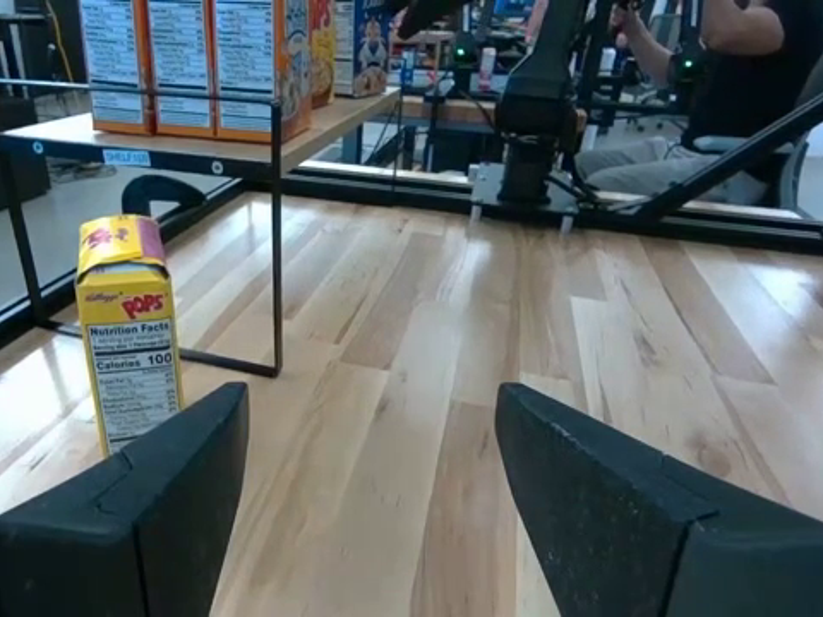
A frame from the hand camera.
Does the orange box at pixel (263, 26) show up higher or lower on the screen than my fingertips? higher
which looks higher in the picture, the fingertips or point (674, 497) the fingertips
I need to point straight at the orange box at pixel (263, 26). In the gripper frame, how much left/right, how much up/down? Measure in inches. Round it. left 2 inches / up 4 inches
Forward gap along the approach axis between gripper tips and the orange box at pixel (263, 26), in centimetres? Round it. 26 centimetres
